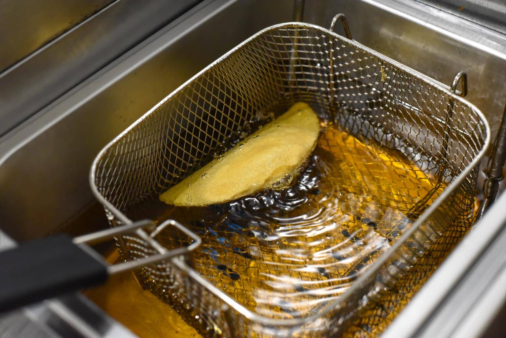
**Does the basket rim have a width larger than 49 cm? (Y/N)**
N

